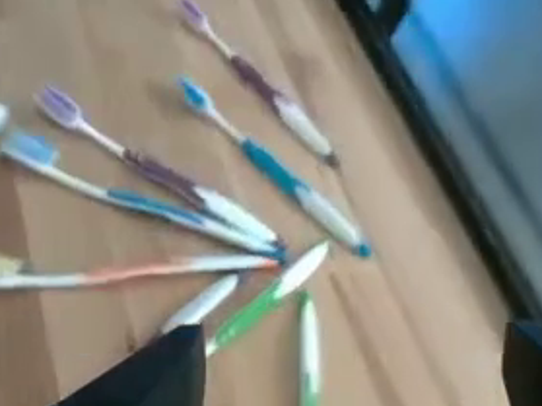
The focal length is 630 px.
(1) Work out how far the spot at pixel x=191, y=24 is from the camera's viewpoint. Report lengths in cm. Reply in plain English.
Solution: Around 51.6cm.
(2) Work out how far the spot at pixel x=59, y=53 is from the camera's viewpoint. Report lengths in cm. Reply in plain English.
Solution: Around 44.2cm.
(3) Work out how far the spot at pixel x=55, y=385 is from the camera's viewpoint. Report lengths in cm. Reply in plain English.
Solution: Around 31.0cm.
